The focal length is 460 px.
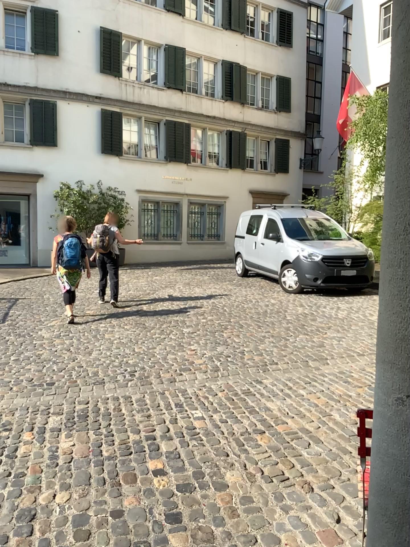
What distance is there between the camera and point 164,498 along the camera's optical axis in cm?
244

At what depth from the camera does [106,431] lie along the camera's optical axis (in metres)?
3.24

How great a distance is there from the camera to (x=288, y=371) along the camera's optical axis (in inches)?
176

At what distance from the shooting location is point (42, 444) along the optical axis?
306 centimetres

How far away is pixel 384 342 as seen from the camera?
1.17m

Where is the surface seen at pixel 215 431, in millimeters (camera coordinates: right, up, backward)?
(69, -1127, -3227)

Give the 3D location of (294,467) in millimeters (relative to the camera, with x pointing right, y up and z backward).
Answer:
(524, -1156, -2699)

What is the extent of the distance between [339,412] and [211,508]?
59.9 inches

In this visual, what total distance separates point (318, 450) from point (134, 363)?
92.9 inches

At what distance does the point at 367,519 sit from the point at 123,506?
5.04ft

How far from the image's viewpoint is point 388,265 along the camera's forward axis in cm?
113

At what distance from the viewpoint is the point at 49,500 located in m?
2.44

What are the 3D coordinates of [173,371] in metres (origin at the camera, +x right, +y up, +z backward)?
(-0.32, -0.99, -4.51)

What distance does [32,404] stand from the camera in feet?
12.2

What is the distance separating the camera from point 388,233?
113cm

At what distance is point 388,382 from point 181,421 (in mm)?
2511
